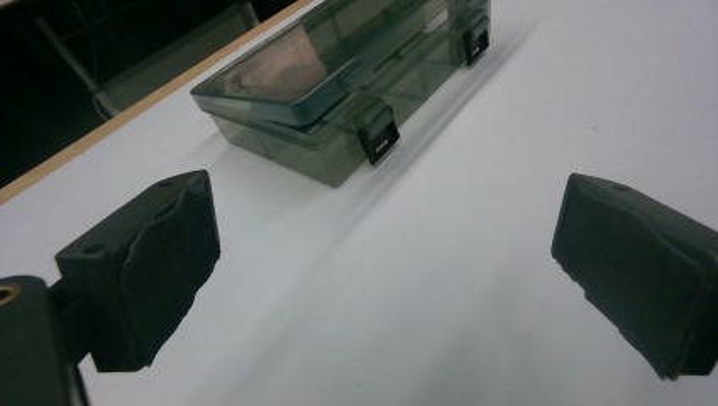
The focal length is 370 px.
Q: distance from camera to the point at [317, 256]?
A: It's about 19 cm away.
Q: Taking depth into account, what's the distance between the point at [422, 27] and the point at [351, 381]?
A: 20 cm
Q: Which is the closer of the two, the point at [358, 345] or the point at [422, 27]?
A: It looks like the point at [358, 345] is nearer.
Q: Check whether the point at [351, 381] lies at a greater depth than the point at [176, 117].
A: nope
